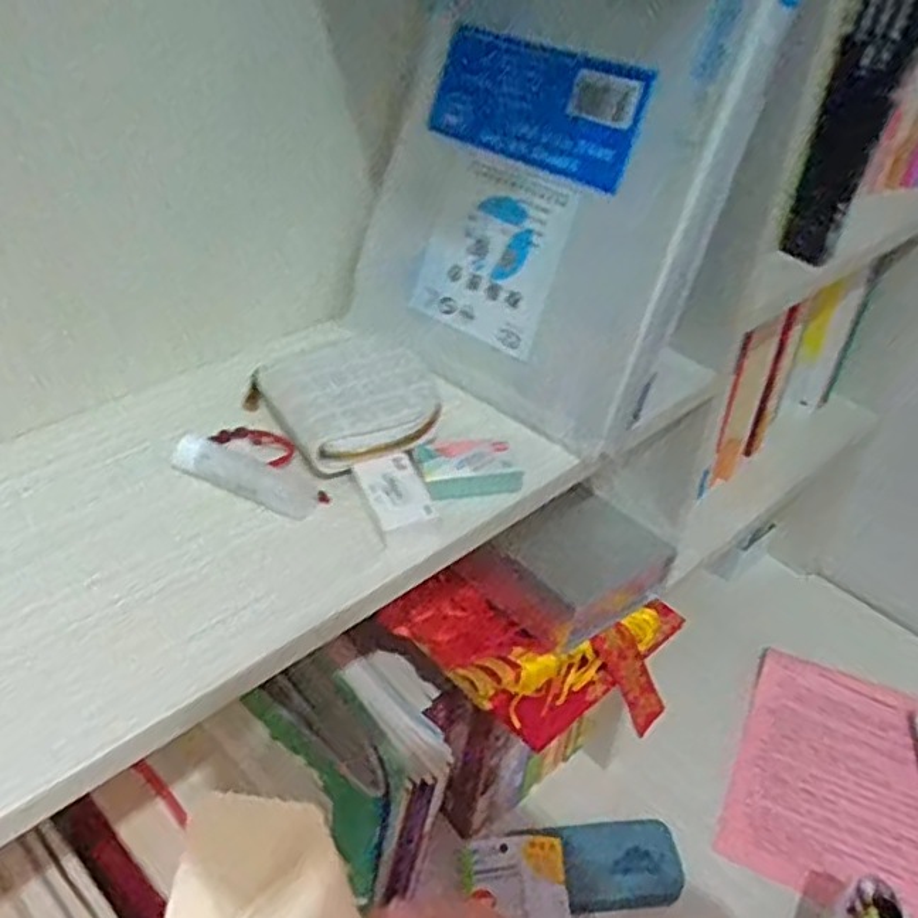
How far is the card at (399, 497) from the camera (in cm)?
43.9
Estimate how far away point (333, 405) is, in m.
0.479
